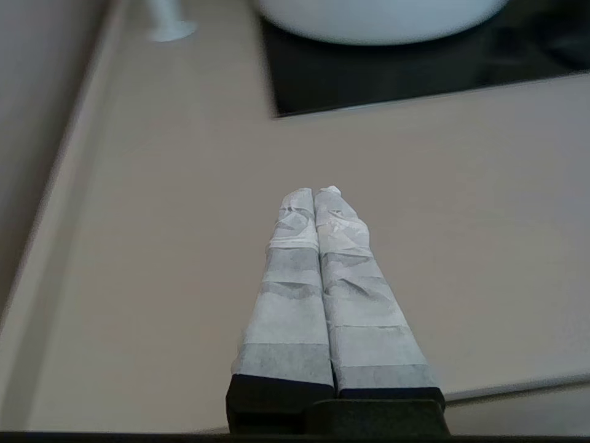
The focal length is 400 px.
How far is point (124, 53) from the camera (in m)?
0.49
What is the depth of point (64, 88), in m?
0.46
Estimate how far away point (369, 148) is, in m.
0.36
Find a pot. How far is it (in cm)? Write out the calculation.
Location: (377, 19)
Opposite edges: (272, 23), (480, 23)
Apparent size = 480 - 272 = 208 px
Actual size ≈ 24.1 cm
Depth = focal length × actual size / apparent size = 400 × 24.1 / 208 = 46.3 cm
